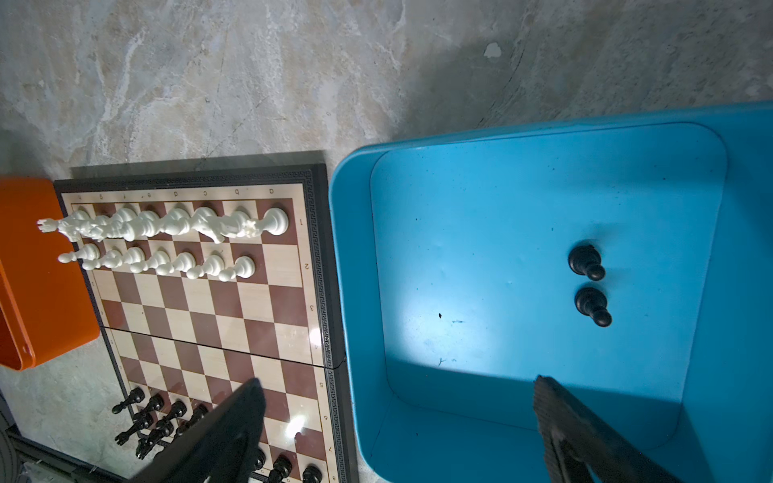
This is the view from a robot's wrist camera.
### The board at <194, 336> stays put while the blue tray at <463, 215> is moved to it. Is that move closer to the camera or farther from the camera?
farther

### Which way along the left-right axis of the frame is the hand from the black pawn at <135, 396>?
right

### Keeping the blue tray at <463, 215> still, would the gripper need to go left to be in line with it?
No

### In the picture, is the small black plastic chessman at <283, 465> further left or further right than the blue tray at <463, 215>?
left

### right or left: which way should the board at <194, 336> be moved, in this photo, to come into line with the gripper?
right

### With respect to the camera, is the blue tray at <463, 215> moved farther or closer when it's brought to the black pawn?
farther

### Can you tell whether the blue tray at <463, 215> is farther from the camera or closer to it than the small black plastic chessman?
closer

